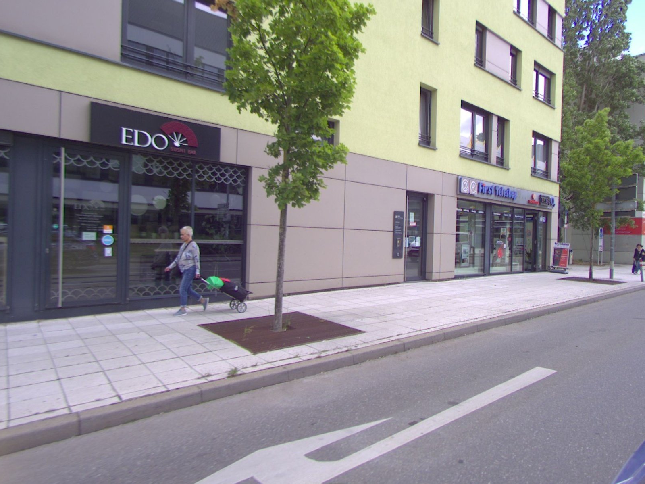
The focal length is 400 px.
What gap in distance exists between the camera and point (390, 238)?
38.1 ft

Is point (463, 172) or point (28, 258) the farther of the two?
point (463, 172)

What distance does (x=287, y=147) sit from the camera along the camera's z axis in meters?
6.00

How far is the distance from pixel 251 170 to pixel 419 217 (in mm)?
7391

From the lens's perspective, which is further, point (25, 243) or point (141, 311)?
point (141, 311)

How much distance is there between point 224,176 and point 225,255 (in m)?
2.14

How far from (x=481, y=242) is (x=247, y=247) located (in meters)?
10.2

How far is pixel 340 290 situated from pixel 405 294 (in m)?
1.66

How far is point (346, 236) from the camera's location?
34.8 ft

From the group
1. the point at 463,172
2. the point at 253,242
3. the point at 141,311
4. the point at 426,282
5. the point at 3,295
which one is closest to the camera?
the point at 3,295

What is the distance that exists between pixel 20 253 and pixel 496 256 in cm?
1580

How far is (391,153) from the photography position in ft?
37.8

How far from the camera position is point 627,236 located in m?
28.9

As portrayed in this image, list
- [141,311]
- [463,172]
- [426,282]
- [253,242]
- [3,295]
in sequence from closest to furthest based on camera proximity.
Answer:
[3,295], [141,311], [253,242], [426,282], [463,172]

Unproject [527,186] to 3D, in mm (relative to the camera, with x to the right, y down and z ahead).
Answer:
(8730, -2257, 16655)

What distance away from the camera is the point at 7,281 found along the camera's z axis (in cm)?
659

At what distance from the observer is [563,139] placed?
21779 mm

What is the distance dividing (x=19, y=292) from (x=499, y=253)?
15106 mm

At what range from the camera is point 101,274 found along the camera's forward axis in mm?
9384

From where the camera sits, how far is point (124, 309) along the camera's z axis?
7626mm

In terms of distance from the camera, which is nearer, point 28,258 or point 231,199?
point 28,258

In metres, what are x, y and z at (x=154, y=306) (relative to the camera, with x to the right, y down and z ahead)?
(-3.26, 1.20, 7.93)

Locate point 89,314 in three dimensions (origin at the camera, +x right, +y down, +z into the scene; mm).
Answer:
(-4114, 1233, 7294)
